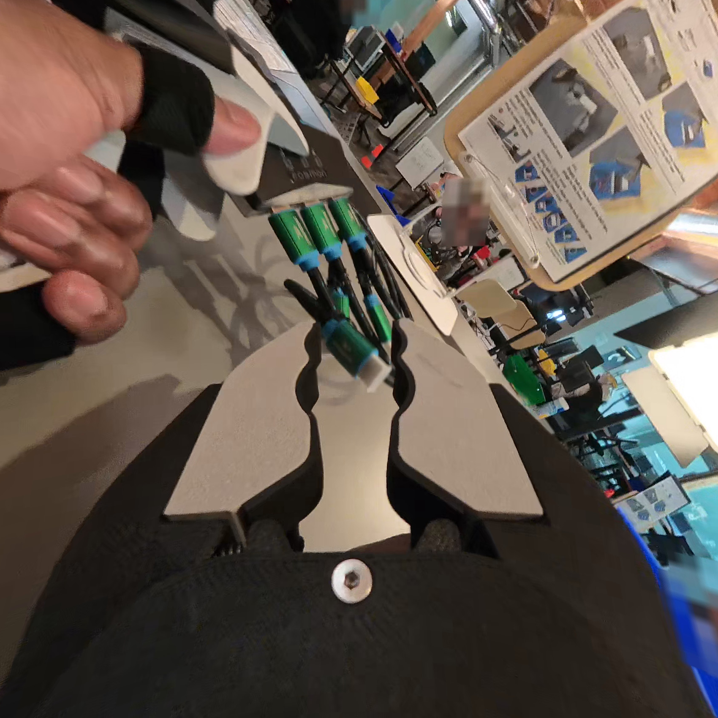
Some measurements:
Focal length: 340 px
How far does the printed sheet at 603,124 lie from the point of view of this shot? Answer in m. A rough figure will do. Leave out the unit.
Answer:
0.48
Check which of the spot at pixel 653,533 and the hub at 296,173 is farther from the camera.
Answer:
spot at pixel 653,533
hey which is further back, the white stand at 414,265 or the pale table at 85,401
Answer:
white stand
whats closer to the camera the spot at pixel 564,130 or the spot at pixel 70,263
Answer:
spot at pixel 70,263
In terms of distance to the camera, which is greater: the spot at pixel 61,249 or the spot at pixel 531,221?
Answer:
spot at pixel 531,221
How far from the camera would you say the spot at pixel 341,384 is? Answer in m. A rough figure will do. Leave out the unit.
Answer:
0.28
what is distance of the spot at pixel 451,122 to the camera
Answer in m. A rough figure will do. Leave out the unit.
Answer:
0.52
